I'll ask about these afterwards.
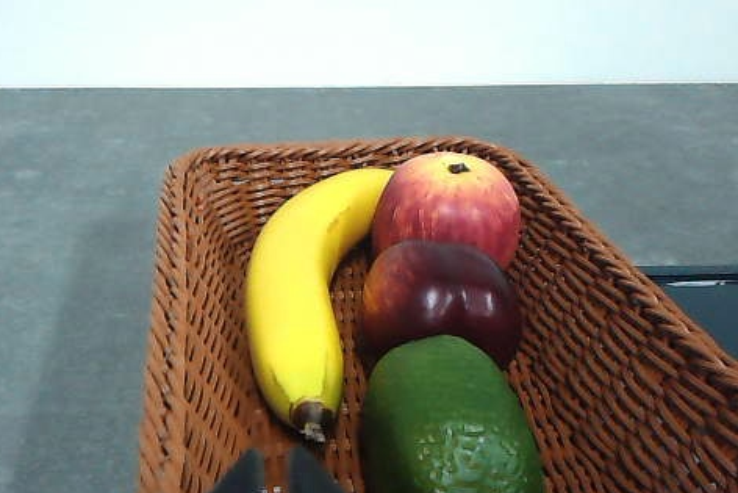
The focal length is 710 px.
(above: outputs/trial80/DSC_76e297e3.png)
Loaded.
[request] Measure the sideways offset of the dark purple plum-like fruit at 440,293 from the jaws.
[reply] 6.2 cm right, roughly.
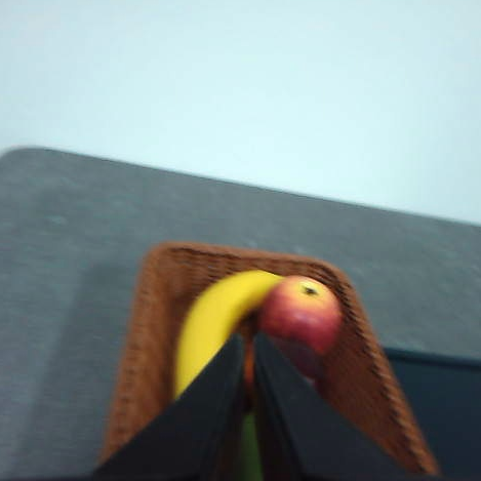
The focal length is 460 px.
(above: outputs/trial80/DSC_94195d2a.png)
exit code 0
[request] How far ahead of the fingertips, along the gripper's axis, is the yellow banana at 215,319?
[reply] Roughly 21.7 cm ahead of the tips.
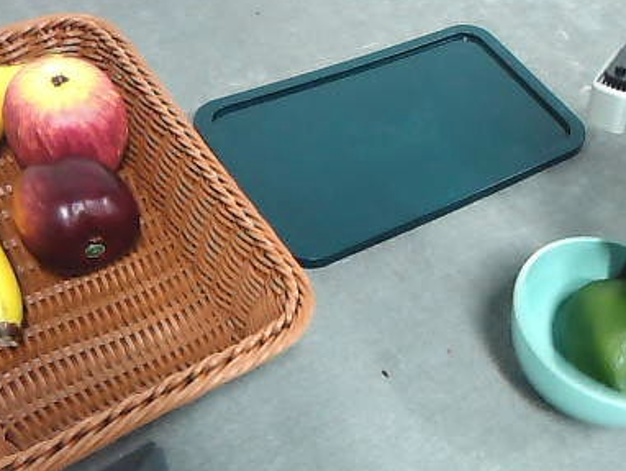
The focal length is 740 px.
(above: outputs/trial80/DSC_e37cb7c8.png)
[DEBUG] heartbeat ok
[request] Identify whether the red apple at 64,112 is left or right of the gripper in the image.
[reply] From what I can see, left.
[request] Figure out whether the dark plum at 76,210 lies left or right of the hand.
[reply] My answer: left.
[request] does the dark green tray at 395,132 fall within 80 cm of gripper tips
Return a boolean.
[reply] True
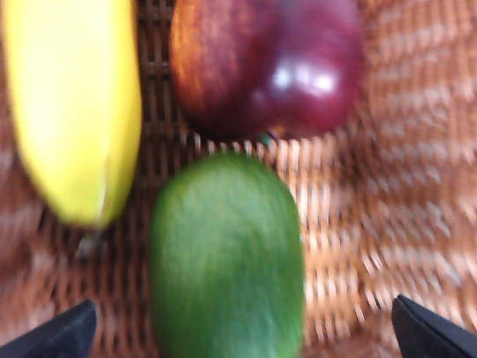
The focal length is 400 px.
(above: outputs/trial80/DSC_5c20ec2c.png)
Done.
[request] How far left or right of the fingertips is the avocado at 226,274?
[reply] Estimate: 0.7 cm left.
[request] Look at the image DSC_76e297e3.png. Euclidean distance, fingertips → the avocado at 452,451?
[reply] I estimate 10.6 cm.
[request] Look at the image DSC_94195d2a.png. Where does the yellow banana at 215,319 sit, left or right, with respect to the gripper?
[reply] Should be left.
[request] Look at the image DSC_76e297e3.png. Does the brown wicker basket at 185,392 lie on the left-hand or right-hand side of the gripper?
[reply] It's left for the brown wicker basket at 185,392.
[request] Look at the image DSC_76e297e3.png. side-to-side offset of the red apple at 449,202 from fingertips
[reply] Maybe 7.6 cm right.
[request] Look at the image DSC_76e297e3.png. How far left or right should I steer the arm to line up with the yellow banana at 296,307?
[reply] Approximately 0.7 cm right.
